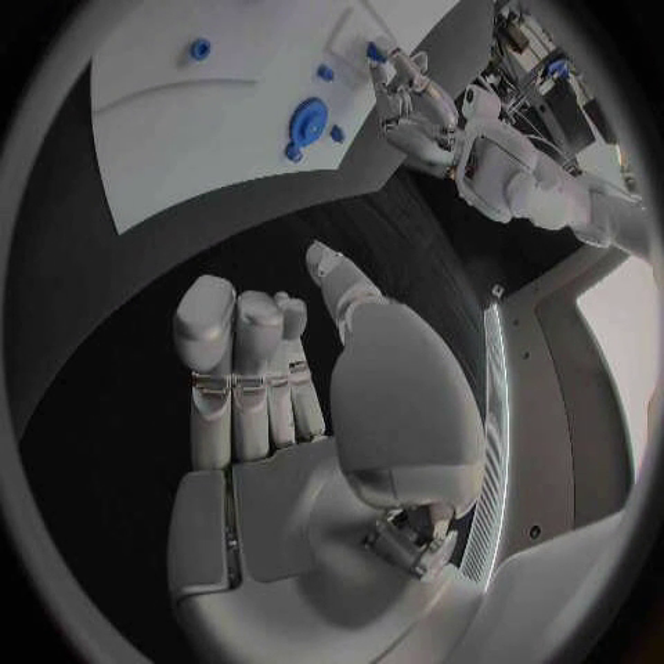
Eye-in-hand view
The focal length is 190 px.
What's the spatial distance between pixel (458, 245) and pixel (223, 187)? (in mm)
2988 millimetres.

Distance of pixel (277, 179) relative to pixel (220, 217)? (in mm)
101 millimetres.

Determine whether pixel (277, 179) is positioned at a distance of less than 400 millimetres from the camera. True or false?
True.

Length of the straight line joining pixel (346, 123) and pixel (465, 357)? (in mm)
1667 millimetres.

